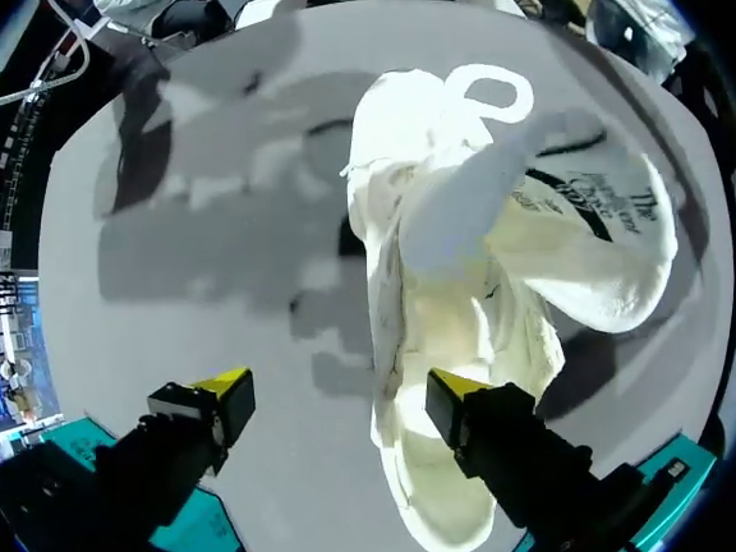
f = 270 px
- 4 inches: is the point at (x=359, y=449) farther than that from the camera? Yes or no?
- yes
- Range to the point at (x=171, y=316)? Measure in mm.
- 217 millimetres
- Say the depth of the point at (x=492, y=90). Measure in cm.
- 18.7 centimetres
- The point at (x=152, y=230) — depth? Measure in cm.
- 21.9 centimetres
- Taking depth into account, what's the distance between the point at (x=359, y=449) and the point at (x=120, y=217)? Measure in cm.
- 37.7 centimetres
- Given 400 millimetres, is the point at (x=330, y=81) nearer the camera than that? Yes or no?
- yes
